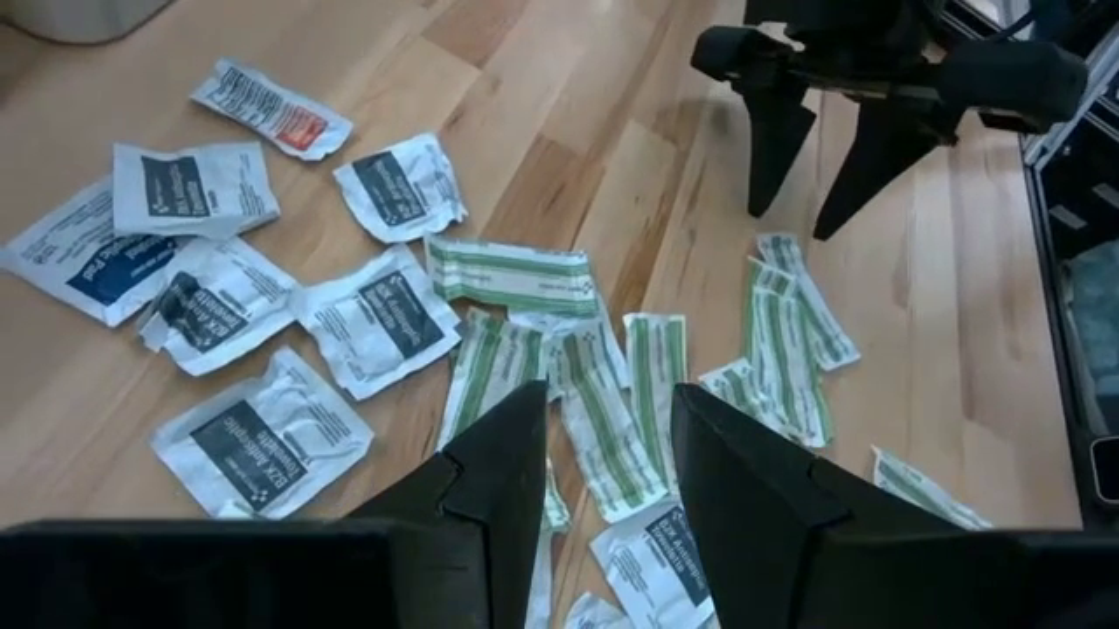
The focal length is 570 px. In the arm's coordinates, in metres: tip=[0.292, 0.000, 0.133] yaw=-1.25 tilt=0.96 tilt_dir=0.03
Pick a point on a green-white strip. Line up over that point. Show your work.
Green-white strip: pixel (833, 346)
Going straight down, the gripper lands at: (461, 539)
Error right in the image: about 0.205 m
Error up in the image: about 0.118 m
Image right, in the arm's axes = (cos(yaw), sin(yaw)) = (cos(-1.25), sin(-1.25)) = (0.315, -0.949)
Image up, in the arm's axes = (-sin(yaw), cos(yaw)) = (0.949, 0.315)
Move = error right * image right + error up * image up = 0.205 * (0.315, -0.949) + 0.118 * (0.949, 0.315) = (0.177, -0.157) m
Target = tip + move = (0.292, 0.000) + (0.177, -0.157) = (0.469, -0.157) m
Length of the move = sqrt(0.177^2 + (-0.157)^2) = 0.237 m
Lined up already (within 0.02 m)? 0.237 >= 0.02, so no
